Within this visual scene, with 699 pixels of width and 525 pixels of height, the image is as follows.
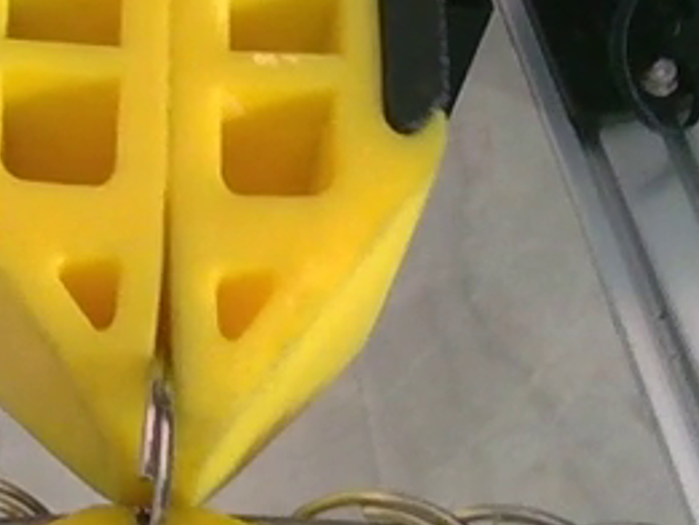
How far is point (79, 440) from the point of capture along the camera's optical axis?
87mm

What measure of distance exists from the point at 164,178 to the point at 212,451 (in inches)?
0.88

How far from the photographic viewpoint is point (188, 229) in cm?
8.6

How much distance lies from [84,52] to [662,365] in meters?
0.34

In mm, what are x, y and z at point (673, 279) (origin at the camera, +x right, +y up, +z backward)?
(113, -5, -407)

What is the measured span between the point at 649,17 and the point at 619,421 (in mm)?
167

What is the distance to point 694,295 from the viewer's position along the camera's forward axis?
1.324ft

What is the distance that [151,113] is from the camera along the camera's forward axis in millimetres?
87

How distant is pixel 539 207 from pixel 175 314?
0.35 metres

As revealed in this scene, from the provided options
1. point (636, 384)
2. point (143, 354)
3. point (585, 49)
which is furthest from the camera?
point (585, 49)

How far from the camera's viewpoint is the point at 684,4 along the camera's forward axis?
449 millimetres

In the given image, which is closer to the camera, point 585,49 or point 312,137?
point 312,137

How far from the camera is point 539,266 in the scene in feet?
1.36

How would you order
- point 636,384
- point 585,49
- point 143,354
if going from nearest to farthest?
point 143,354 → point 636,384 → point 585,49

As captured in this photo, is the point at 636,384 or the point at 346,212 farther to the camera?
the point at 636,384

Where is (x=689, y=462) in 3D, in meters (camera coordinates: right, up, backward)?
(0.108, -0.064, -0.378)

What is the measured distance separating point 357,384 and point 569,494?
7.9 cm

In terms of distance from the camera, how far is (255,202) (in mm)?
88

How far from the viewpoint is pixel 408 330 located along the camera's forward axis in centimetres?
40.6

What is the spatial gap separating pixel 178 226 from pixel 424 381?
316 mm

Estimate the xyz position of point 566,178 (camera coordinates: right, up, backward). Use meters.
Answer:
(0.082, 0.034, -0.431)

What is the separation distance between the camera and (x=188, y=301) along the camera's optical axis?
0.09 metres
